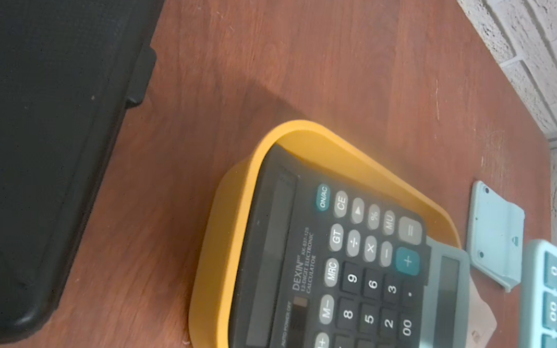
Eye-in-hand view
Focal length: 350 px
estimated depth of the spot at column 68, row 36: 5.8 in.
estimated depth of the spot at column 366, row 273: 8.7 in.
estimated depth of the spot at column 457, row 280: 10.5 in.
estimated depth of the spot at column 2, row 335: 4.7 in.
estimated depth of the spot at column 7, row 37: 5.4 in.
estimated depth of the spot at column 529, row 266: 7.3 in.
